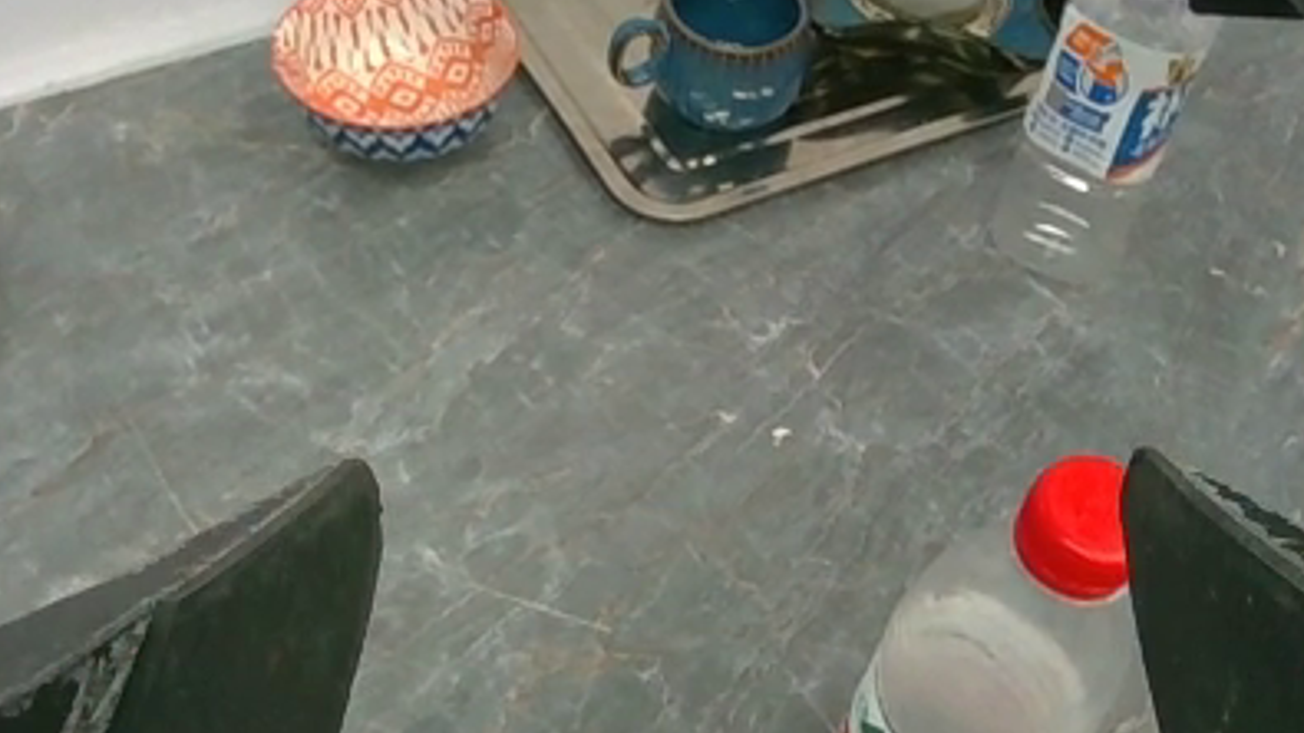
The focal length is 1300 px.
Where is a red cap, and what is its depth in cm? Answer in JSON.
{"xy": [1071, 546], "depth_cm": 29.7}
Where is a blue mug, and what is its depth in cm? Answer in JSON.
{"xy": [727, 57], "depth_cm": 64.8}
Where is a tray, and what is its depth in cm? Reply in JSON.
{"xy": [889, 90], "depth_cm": 74.0}
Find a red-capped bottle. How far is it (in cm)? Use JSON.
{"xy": [1005, 655], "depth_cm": 33.0}
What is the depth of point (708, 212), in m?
0.65
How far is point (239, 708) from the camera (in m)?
0.11
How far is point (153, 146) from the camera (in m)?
0.64
